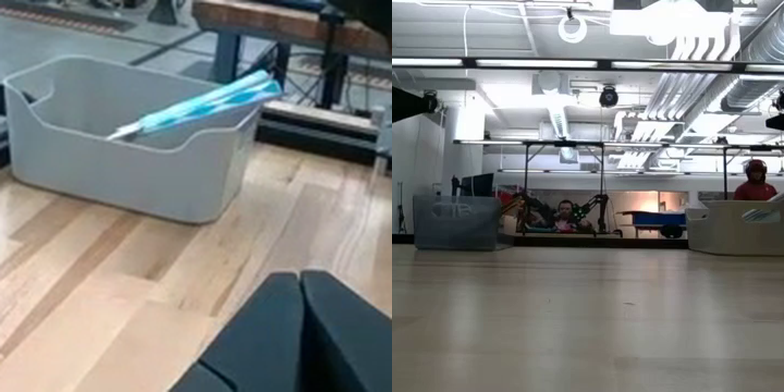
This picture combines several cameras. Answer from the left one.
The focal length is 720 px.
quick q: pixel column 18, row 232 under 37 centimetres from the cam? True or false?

False

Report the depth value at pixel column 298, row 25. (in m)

About 1.765 metres

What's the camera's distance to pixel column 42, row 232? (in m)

About 0.523 metres

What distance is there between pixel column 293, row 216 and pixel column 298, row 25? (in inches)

About 49.6 inches

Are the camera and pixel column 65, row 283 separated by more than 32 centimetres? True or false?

True

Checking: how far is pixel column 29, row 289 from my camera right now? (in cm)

About 45.1 centimetres

